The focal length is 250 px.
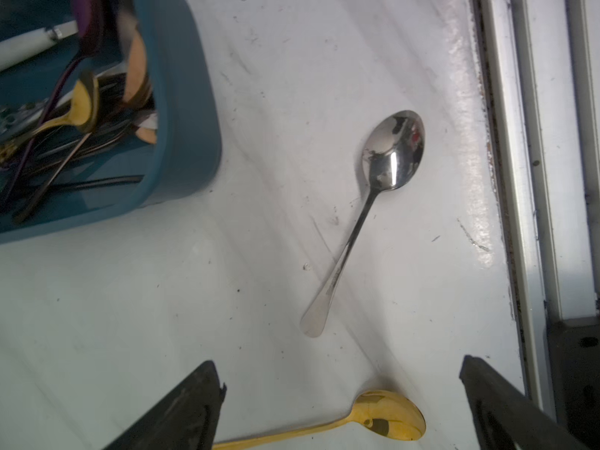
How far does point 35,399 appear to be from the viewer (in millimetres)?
279

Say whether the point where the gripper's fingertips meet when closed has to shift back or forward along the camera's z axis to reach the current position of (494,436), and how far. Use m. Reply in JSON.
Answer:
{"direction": "back", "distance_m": 0.024}

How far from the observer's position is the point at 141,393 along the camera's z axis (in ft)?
0.802

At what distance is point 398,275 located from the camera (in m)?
0.169

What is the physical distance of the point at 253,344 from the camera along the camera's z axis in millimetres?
207

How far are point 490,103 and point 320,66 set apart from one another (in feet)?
0.365

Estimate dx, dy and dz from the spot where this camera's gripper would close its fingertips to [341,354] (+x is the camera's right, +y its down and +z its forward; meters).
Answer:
(0.019, 0.042, 0.094)

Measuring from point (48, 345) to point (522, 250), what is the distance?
401 mm

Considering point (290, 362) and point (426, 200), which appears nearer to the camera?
point (426, 200)

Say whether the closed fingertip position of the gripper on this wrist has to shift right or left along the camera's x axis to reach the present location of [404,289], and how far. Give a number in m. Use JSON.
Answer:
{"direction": "right", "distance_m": 0.061}

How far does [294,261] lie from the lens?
0.190 metres

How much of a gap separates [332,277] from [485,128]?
136 mm

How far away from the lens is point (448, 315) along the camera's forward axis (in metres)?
0.163

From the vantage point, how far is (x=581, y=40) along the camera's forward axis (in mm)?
124

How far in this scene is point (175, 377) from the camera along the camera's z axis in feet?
0.761

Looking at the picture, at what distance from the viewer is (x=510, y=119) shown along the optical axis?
0.453 feet

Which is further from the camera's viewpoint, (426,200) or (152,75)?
(426,200)

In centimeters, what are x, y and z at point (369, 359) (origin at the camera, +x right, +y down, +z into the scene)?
(5.3, 9.4, 18.2)

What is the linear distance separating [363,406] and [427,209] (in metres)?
0.136

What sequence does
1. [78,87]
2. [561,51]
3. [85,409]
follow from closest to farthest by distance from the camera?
[561,51] < [78,87] < [85,409]

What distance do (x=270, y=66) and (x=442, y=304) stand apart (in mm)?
195

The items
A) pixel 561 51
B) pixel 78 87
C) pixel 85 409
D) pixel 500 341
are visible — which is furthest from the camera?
pixel 85 409

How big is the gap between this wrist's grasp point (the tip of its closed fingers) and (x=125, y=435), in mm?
61

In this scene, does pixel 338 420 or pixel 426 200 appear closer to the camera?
pixel 426 200

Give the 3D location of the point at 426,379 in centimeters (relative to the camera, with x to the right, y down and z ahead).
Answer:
(9.2, 10.6, 17.2)

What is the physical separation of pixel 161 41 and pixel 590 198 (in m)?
0.257

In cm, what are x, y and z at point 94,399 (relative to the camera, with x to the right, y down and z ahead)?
(-18.6, 15.1, 26.0)
